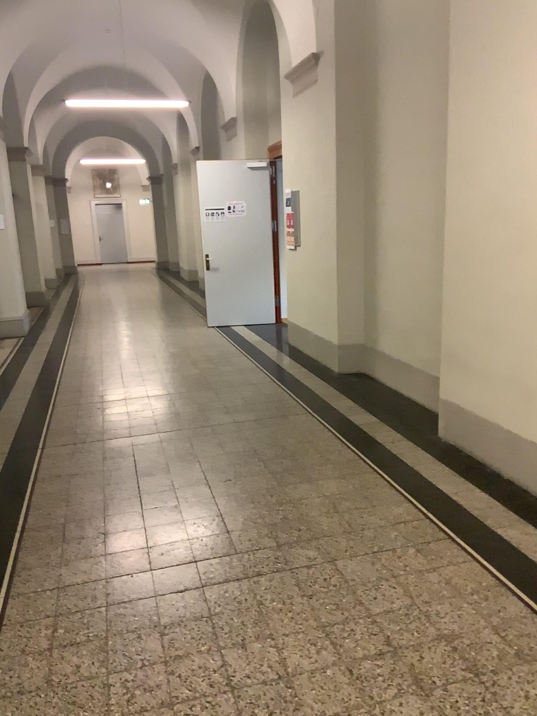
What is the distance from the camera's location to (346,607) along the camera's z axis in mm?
2381

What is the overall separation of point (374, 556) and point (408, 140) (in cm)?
329

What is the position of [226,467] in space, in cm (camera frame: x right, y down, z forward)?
(-26, 74, 376)

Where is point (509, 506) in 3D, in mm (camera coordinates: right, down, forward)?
(1264, 817, 3100)

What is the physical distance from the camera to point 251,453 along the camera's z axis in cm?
397

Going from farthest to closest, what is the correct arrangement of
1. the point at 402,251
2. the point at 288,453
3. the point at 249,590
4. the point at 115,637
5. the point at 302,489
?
the point at 402,251 → the point at 288,453 → the point at 302,489 → the point at 249,590 → the point at 115,637

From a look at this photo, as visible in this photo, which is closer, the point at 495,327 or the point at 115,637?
the point at 115,637

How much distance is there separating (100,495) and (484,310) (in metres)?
2.50

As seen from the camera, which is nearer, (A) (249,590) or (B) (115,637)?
(B) (115,637)

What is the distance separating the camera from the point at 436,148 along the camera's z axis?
436cm

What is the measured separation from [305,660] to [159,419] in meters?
2.81

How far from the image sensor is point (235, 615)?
7.73 feet

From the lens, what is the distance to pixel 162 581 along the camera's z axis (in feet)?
8.47

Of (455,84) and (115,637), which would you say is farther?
(455,84)

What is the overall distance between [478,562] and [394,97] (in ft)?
12.0

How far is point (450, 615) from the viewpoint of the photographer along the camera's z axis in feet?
7.57

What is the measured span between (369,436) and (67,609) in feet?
7.82

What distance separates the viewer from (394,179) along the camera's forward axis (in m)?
4.92

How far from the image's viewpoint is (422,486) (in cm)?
338

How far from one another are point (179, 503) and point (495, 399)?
1936 millimetres

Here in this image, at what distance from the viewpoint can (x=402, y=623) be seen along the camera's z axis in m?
2.27

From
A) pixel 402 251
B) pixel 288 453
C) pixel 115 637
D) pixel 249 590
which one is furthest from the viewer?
pixel 402 251

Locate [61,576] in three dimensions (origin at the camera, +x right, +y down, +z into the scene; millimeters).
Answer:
(-919, 1010, 2648)
